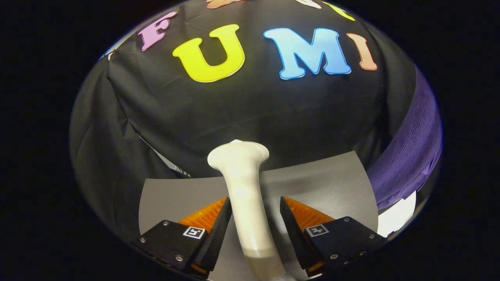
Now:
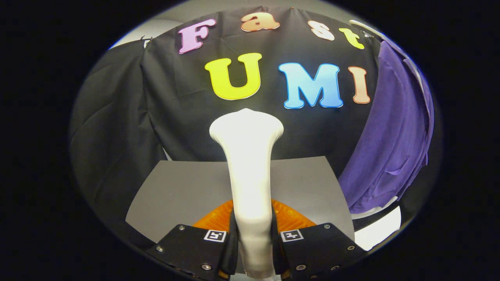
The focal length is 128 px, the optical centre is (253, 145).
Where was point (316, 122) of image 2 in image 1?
[324, 92]
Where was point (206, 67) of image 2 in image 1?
[174, 53]
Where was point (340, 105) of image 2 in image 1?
[348, 72]
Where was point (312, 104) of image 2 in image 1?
[315, 71]
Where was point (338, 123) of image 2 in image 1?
[348, 93]
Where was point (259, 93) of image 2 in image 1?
[245, 66]
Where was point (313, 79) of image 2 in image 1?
[310, 43]
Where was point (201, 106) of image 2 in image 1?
[181, 97]
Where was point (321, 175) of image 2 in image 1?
[351, 185]
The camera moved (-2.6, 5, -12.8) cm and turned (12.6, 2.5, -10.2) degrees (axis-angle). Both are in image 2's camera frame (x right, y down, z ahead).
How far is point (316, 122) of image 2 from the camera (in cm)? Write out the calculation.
In image 1: (324, 92)
Lens distortion: too large to triangulate
Estimated depth ≈ 66.6 cm
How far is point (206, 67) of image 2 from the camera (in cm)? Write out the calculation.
In image 1: (174, 53)
Lens distortion: too large to triangulate
Estimated depth ≈ 53.2 cm
